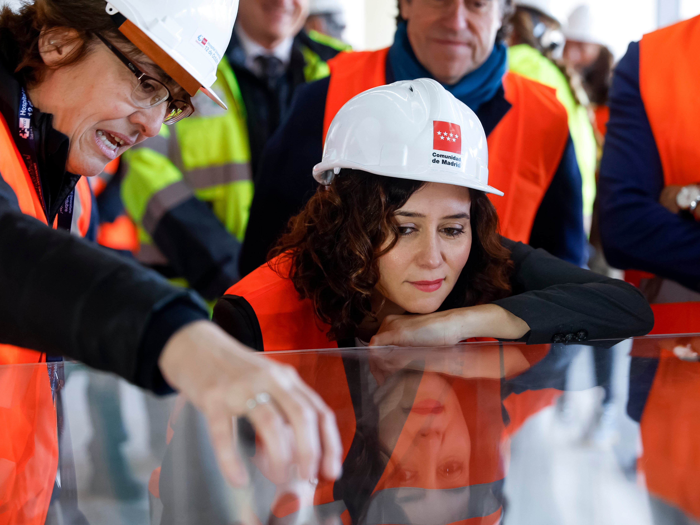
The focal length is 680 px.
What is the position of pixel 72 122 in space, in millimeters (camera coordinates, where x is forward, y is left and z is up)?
(1309, 539, 272)

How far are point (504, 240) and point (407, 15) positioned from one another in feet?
3.07

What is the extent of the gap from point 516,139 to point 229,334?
1260 mm

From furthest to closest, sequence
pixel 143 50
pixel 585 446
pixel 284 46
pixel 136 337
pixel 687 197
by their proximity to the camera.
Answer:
1. pixel 284 46
2. pixel 687 197
3. pixel 143 50
4. pixel 585 446
5. pixel 136 337

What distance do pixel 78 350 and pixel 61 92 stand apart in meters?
0.84

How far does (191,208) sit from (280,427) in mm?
2461

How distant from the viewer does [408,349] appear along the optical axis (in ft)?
4.55

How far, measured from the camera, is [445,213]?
1606 mm

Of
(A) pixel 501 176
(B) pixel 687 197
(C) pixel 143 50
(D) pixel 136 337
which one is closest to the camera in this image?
(D) pixel 136 337

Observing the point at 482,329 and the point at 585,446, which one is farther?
the point at 482,329

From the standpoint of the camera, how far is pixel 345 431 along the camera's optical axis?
2.82 ft

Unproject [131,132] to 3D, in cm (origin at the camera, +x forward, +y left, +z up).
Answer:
(140, 45, 27)

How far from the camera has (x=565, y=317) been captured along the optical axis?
155 centimetres

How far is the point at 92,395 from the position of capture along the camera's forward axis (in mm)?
1065

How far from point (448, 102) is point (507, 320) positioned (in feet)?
1.75

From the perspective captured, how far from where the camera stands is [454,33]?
89.0 inches

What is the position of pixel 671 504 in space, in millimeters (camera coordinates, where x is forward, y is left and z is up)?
(695, -330, -249)

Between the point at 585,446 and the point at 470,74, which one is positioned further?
the point at 470,74

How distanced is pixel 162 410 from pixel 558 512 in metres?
0.57

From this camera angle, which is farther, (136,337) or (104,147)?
(104,147)

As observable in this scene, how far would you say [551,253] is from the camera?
2.24m

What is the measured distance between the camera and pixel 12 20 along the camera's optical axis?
4.36 ft

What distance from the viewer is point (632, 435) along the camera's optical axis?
2.78ft
